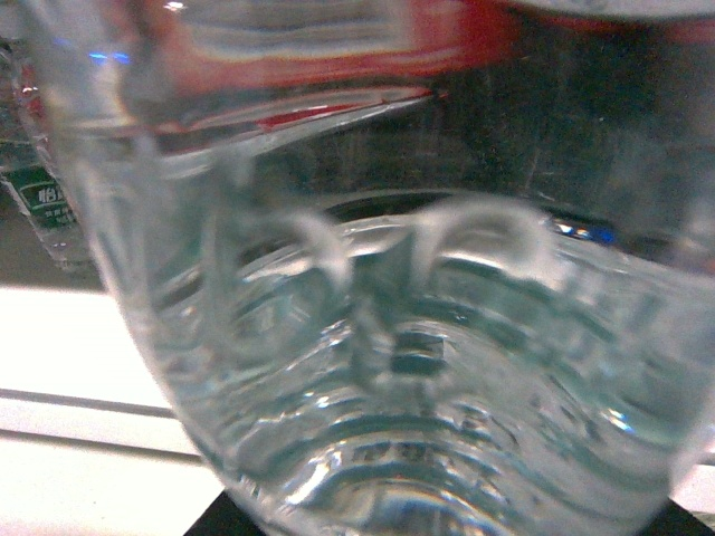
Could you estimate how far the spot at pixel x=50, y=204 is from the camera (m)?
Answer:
0.363
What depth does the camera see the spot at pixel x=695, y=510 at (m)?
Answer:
0.214
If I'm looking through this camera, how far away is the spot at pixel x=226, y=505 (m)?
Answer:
0.082
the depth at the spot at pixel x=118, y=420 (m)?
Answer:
0.319
